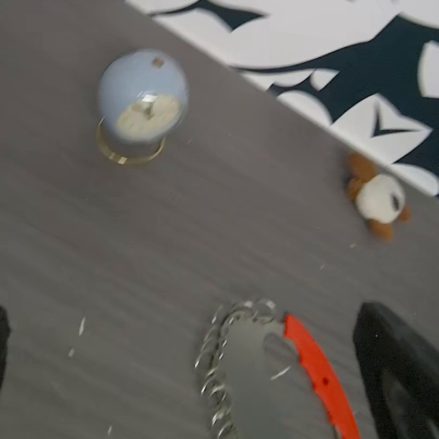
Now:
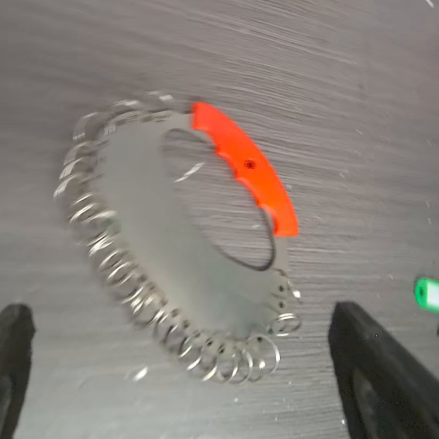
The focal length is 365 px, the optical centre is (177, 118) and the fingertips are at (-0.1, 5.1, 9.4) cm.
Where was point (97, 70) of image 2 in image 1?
[226, 274]
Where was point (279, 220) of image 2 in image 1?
out of view
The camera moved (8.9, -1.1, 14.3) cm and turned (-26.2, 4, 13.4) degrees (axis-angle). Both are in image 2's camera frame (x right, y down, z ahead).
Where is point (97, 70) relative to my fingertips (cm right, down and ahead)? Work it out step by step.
Match in image 1: (226, 274)
Lens distortion: small
With the camera's turn undone = (226, 274) rotated by (26.2, -4, -13.4) degrees = (211, 88)
Disparity in x = 211 - 97 = 114 px
Pixels from centre = 211 - 177 = 34 px
Depth = (focal length * move right - pixels from centre * move ahead) / disparity = (365 * 8.9 - 34 * 14.3) / 114 = (3248.5 - 486.2) / 114 = 2762.3 / 114 = 24.2 cm
Right of the camera ~ -5.4 cm
Down from the camera ~ -3.0 cm
Offset = (right, down, depth) - fingertips = (-5.4, -3.0, 24.2) - (-0.1, 5.1, 9.4) = (-5.3, -8.1, 14.8) cm
Would closing now pinch that exact spot? no
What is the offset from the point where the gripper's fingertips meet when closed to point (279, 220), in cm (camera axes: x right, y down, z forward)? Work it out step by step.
Match in image 1: out of view, so can't triangulate
Depth by eye ~ 27.0 cm
Right of the camera ~ 7.5 cm
Down from the camera ~ 7.0 cm
Offset = (right, down, depth) - fingertips = (7.5, 7.0, 27.0) - (-0.1, 5.1, 9.4) = (7.6, 1.9, 17.6) cm
Would closing now pinch that exact spot? no
